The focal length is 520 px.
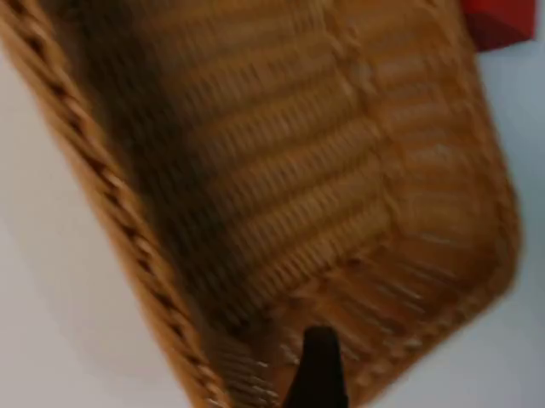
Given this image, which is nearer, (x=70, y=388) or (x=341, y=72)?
(x=70, y=388)

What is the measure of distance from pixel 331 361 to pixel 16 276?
6.74 inches

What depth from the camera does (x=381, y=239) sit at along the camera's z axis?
0.313m

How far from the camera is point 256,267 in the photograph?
272 millimetres

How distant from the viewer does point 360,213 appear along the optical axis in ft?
1.002

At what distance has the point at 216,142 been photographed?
0.260 metres

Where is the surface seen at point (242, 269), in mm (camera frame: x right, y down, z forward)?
(-17, 29, 268)

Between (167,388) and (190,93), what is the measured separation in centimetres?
14.3

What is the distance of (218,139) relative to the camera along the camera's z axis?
26.1 centimetres

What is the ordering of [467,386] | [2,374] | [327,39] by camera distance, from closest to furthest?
[2,374] < [327,39] < [467,386]

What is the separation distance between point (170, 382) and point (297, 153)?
0.134 meters

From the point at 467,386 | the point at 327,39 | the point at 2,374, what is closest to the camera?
the point at 2,374

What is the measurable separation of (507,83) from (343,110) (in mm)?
161

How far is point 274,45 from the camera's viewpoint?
0.276m

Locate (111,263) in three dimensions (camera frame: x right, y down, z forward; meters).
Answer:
(-0.075, 0.023, 0.241)

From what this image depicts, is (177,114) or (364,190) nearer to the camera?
(177,114)

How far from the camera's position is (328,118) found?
0.293 meters

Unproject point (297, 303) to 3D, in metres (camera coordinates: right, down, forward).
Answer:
(0.012, 0.048, 0.277)

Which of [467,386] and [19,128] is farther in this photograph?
[467,386]

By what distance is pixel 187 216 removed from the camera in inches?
9.98

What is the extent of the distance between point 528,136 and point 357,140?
0.168 m

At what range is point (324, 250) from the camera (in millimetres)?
293

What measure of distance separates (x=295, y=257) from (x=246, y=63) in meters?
0.106
